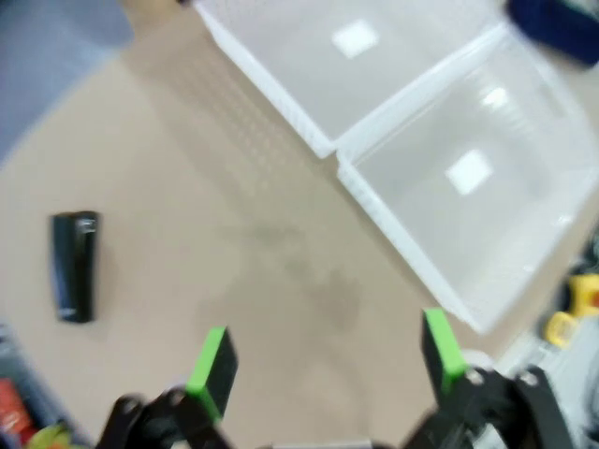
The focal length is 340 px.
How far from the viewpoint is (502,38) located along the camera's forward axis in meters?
0.315

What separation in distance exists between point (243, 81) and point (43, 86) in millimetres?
1608

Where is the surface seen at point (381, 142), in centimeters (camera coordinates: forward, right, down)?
(35.3, 8.7, -9.4)

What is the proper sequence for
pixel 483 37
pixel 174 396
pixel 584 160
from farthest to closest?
pixel 584 160 → pixel 483 37 → pixel 174 396

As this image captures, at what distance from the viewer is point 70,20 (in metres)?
1.281

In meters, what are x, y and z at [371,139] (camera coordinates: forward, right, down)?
(0.322, 0.069, -0.088)

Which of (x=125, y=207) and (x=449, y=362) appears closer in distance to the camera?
(x=449, y=362)

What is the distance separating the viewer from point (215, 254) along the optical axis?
33.6 centimetres

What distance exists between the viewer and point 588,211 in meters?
0.375

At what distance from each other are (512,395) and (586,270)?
0.666 m

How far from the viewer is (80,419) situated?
12.01 inches

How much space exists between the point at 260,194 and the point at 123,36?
60.37 inches

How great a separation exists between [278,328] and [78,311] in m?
0.210

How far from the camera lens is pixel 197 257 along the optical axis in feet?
1.095

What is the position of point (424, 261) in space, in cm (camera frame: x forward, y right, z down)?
(27.5, 10.5, 2.7)

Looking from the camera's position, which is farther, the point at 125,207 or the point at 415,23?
the point at 415,23

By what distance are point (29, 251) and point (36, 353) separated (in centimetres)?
12.7

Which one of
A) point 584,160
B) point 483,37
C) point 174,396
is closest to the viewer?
point 174,396

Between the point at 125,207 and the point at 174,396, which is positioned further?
the point at 125,207

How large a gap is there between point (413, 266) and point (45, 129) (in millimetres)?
473

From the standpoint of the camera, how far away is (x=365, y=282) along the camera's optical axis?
34.5cm

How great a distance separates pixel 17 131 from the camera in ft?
3.950

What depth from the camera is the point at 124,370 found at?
0.317 m
